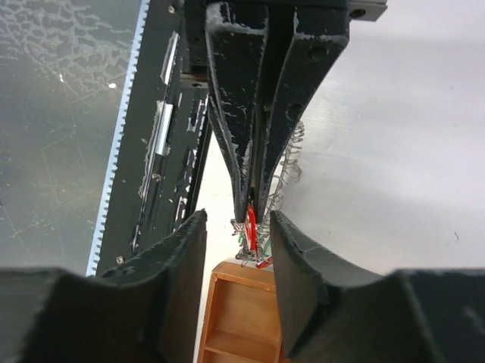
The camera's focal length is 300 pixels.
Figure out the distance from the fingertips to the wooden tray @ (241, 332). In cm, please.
About 27.6 cm.
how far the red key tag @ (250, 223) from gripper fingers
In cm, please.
About 1.8 cm.
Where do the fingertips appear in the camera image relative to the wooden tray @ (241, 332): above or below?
Above.
